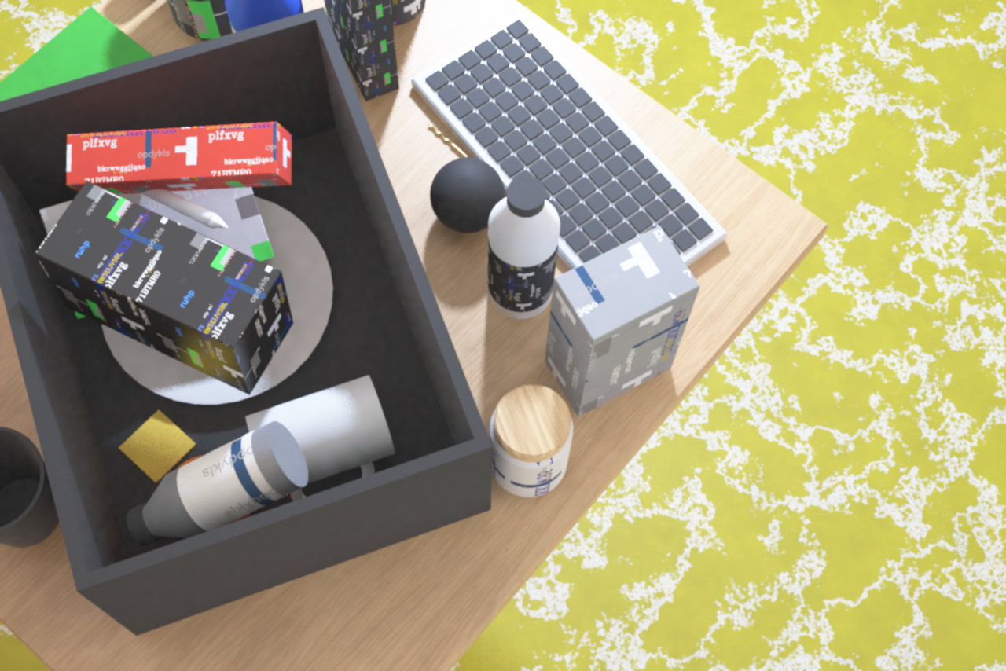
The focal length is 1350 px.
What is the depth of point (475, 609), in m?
1.084
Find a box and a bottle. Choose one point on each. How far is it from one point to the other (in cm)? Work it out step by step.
Box: pixel (167, 287), depth ≈ 98.3 cm
Bottle: pixel (222, 485), depth ≈ 98.1 cm
Difference across the image ≈ 15.0 cm
Depth difference = 98.3 - 98.1 = 0.2 cm
Total distance = sqrt(difference across the image^2 + depth difference^2) = sqrt(15.0^2 + 0.2^2) = 15.0 cm
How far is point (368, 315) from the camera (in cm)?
117.8
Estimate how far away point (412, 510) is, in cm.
103.2
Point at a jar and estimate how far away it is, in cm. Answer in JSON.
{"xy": [530, 440], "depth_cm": 102.7}
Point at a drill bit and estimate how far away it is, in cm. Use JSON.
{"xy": [448, 141], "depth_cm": 124.6}
